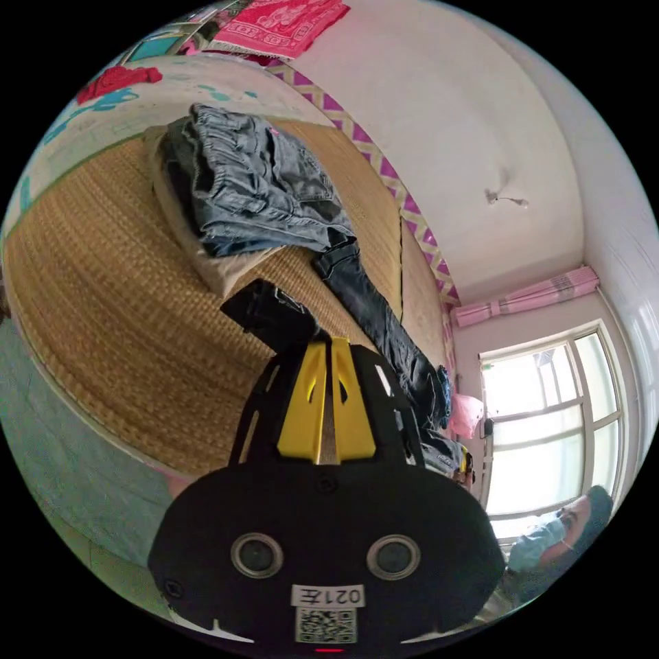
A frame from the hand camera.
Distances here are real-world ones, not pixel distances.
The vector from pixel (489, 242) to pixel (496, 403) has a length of 1.8m.
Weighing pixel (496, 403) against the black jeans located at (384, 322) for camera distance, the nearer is the black jeans located at (384, 322).
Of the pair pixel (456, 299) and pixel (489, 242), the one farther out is pixel (456, 299).
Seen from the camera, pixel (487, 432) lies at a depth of 1.4m.
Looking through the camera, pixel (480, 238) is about 1.6m away.
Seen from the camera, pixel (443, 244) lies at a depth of 1.8m.
